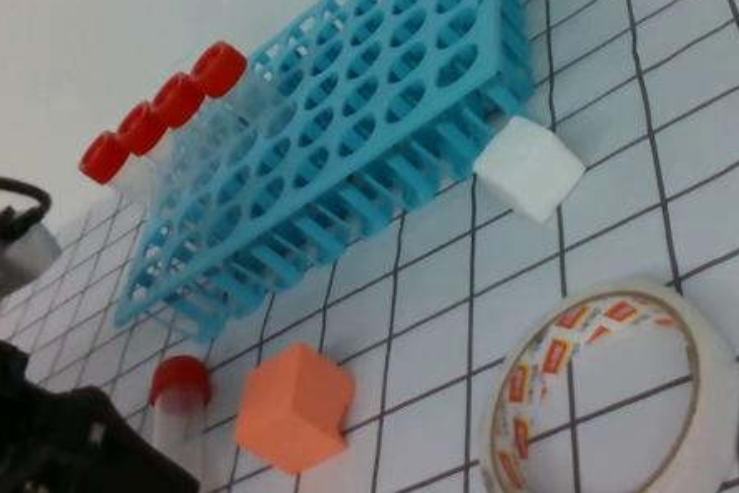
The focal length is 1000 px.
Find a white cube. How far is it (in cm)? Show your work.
Pixel: (527, 163)
Endpoints: (495, 138), (564, 198)
Span in the image = sqrt((564 - 495)**2 + (198 - 138)**2) = 91 px
Real span ~ 3.7 cm
Depth = focal length * real span / span in the image = 1000 * 3.7 / 91 = 40.7 cm
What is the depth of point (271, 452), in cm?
40.5
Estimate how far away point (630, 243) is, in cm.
36.7
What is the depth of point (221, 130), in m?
0.544
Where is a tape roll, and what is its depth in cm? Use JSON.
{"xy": [611, 307], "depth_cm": 33.9}
